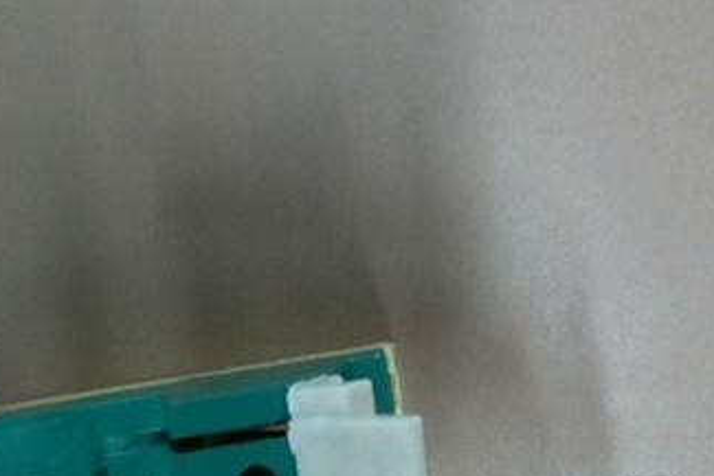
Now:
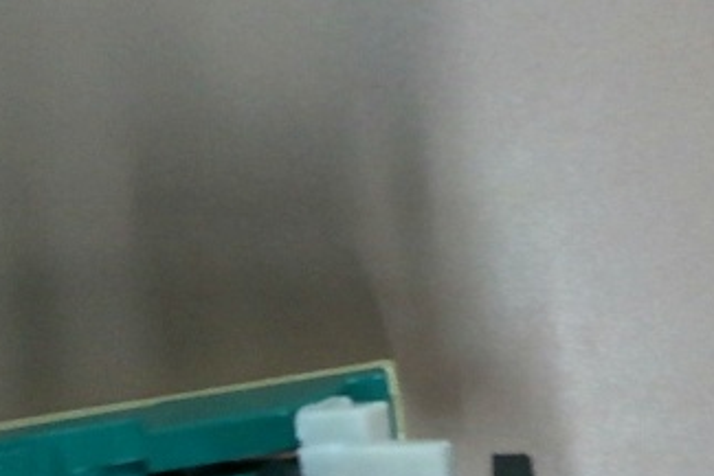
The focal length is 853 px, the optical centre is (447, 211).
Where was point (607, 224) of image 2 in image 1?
[590, 218]
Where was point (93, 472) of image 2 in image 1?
[123, 440]
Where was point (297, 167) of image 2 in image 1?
[307, 168]
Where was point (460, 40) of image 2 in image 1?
[454, 50]
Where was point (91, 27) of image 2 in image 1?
[120, 43]
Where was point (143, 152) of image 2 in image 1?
[168, 155]
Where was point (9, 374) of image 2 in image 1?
[51, 355]
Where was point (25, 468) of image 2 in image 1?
[65, 436]
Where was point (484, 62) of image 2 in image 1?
[476, 70]
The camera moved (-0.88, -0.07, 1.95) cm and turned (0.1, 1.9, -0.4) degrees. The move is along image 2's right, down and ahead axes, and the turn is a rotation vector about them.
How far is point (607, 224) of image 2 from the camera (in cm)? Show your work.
Match in image 1: (590, 218)
Lens distortion: small
Without the rotation = (590, 218) rotated by (-0.1, -1.9, 0.4) degrees = (561, 220)
Parallax in x = 561 - 607 = -46 px
Pixels from centre = 561 - 447 = 114 px
Depth = (focal length * move right - pixels from centre * move ahead) / parallax = (853 * (-0.88) - 114 * 1.95) / (-46) = (-750.64 - 222.3) / (-46) = -972.94 / (-46) = 21.2 cm
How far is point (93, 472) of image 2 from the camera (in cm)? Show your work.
Match in image 1: (123, 440)
Lens distortion: small
Without the rotation = (123, 440) rotated by (-0.1, -1.9, 0.4) degrees = (88, 442)
Parallax in y = 442 - 472 = -30 px
Pixels from centre = 442 - 211 = 231 px
Depth = (focal length * move down - pixels from centre * move ahead) / parallax = (853 * (-0.07) - 231 * 1.95) / (-30) = (-59.71 - 450.45) / (-30) = -510.16 / (-30) = 17.0 cm
